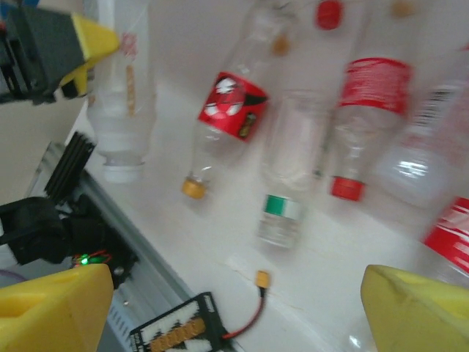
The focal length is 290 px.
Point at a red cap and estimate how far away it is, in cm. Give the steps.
Location: (346, 188)
Endpoints: (333, 185), (362, 192)
Span in the image = sqrt((362 - 333)**2 + (192 - 185)**2) = 30 px
True span ~ 2.6 cm
Depth = focal length * true span / span in the image = 290 * 2.6 / 30 = 25.1 cm
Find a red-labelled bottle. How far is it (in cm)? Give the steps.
Location: (233, 109)
Endpoints: (212, 86), (264, 110)
Span in the image = sqrt((264 - 212)**2 + (110 - 86)**2) = 57 px
True span ~ 6.8 cm
Depth = focal length * true span / span in the image = 290 * 6.8 / 57 = 34.6 cm
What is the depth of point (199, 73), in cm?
45.5
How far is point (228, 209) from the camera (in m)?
0.378
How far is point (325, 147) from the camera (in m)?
0.306
